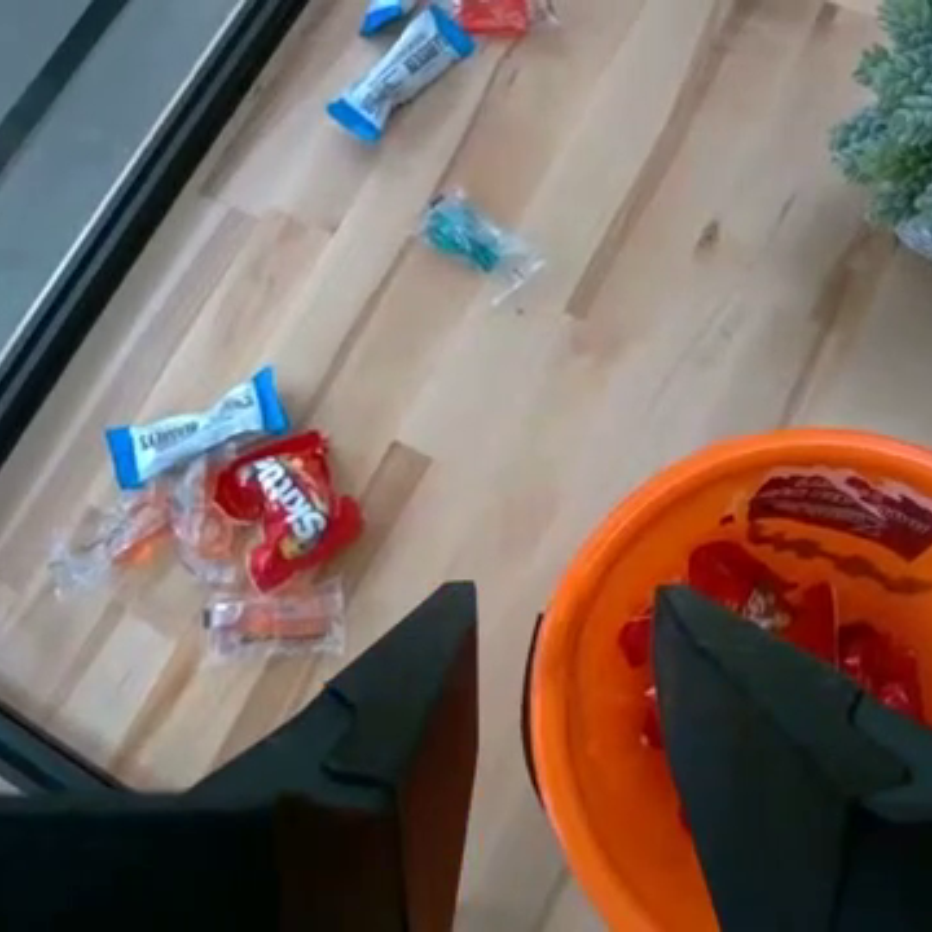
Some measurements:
1. Along the direction of approach, how far does the orange bucket near x=865, y=516 lie ahead of the tips?
(1) 24.2 cm
(2) 36.4 cm
(3) 16.1 cm
(3)
2. Give the horizontal offset in the image from the fingertips to the red candy packet near x=273, y=490.
(1) left by 11.1 cm
(2) right by 11.1 cm
(1)
3. The orange bucket near x=865, y=516 is to the right of the end effector, true?
(1) No
(2) Yes
(2)
4. Let me know the depth of the red candy packet near x=273, y=490.
(1) 20.8 cm
(2) 11.3 cm
(3) 38.3 cm
(3)
